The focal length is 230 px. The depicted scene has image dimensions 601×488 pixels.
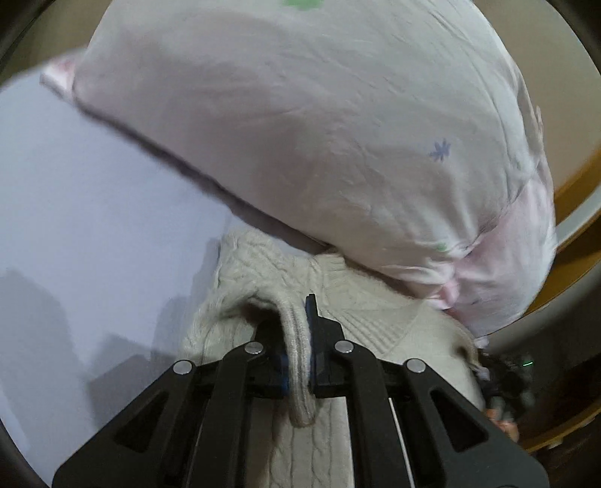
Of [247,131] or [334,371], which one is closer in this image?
[334,371]

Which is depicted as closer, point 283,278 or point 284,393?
point 284,393

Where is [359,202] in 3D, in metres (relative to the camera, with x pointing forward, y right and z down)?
(0.173, 0.047, -0.033)

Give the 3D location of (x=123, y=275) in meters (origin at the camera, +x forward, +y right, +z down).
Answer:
(0.085, -0.082, 0.014)

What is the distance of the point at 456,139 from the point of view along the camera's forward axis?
0.477ft

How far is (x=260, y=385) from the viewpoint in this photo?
69 mm

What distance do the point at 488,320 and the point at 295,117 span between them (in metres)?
0.592

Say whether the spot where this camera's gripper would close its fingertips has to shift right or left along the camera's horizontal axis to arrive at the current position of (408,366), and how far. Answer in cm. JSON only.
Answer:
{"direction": "right", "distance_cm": 4.0}

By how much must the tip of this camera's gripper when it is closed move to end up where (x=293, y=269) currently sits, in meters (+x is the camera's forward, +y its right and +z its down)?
(0.031, -0.003, -0.018)

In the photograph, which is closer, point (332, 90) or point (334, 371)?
point (334, 371)

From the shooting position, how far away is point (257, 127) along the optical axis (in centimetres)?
13.3

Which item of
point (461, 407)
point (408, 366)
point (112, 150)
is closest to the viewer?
point (461, 407)

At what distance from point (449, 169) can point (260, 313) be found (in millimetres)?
182

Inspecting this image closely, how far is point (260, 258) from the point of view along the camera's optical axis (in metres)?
0.142

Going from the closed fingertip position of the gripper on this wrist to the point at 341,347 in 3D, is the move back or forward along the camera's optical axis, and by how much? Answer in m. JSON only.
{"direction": "back", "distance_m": 0.050}

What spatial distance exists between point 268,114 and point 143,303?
0.126m

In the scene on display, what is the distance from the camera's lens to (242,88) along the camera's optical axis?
113 millimetres

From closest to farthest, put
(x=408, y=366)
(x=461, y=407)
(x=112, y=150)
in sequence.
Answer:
(x=461, y=407) < (x=408, y=366) < (x=112, y=150)

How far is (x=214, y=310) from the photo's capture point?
106mm

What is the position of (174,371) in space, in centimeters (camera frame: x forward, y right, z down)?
(6.5, -4.4, 4.5)

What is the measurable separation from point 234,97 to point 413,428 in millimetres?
179

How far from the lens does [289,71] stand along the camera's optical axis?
109mm

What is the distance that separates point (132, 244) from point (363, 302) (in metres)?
0.178

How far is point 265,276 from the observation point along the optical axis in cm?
13.8

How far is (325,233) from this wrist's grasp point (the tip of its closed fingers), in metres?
0.083

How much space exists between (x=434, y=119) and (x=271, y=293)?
0.168 metres

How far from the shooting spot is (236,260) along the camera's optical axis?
131 millimetres
